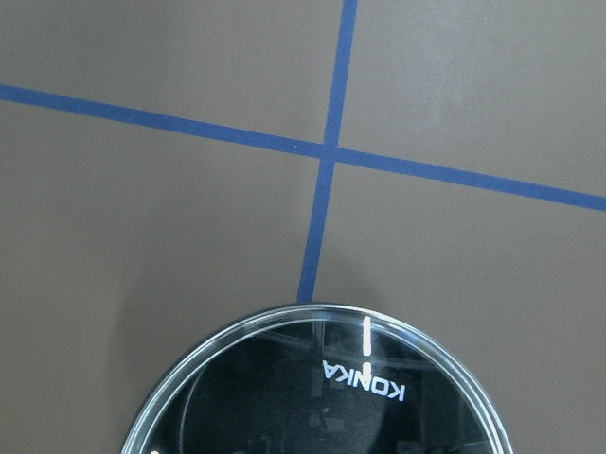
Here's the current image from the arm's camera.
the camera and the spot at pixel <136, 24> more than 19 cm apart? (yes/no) Yes.
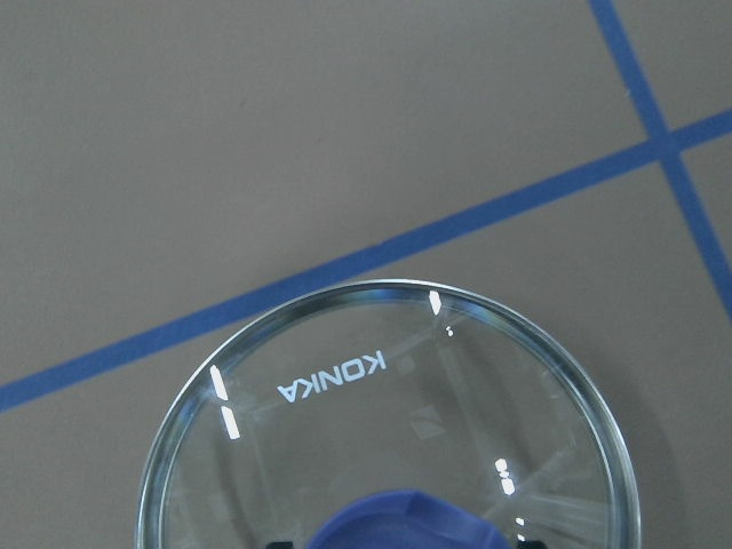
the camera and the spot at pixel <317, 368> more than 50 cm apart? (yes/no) No.
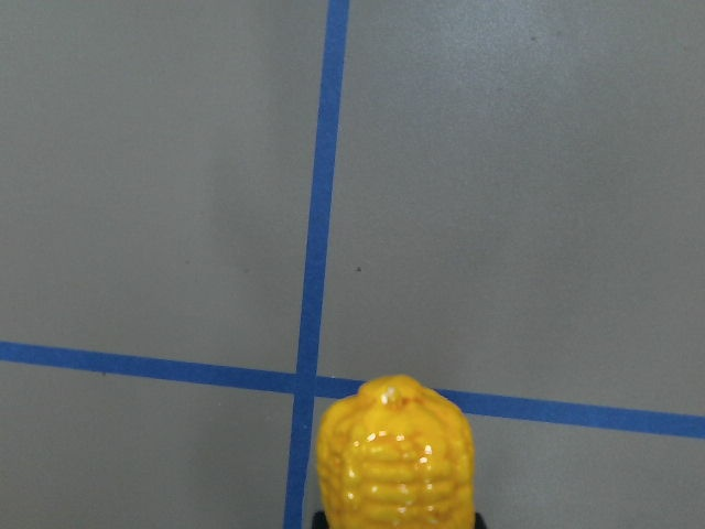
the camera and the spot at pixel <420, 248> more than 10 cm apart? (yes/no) Yes.
